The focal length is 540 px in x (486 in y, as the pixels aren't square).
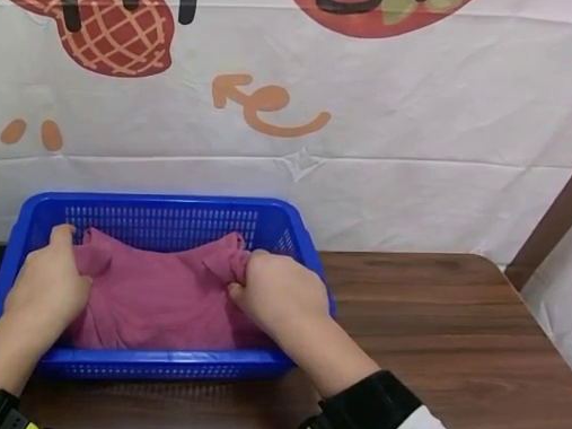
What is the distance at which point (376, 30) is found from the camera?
0.598 meters

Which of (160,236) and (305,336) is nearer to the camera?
(305,336)

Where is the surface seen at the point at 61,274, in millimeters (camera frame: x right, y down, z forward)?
(-207, 63, 477)

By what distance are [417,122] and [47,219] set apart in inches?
18.43

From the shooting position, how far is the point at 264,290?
1.747 feet

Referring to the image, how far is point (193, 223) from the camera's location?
72.0 centimetres

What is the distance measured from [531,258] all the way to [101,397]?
26.87 inches

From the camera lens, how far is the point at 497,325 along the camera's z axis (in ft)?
2.568

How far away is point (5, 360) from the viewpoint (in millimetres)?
407

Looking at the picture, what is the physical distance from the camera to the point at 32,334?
42.3 centimetres

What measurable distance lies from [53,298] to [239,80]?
331mm

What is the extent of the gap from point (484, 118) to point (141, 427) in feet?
1.823

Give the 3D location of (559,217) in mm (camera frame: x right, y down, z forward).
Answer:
(371, 4, 849)

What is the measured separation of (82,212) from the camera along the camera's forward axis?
2.125 feet

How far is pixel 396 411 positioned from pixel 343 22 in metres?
0.413

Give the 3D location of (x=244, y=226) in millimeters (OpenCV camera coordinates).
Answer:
(-56, 19, 734)

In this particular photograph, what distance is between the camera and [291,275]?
0.553 metres

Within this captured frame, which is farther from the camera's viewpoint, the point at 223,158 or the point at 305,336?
the point at 223,158

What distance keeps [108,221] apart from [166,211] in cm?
7.7

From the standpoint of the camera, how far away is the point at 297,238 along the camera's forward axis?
682mm
